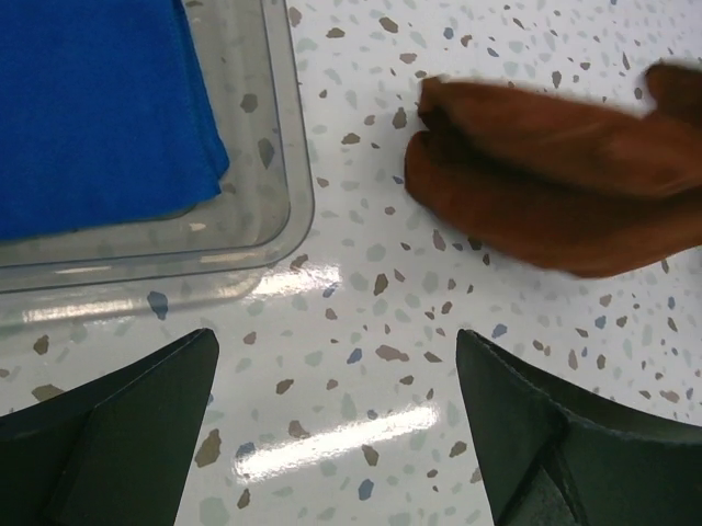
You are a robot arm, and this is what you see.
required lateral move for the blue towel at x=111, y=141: Left
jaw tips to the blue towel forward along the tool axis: 187 millimetres
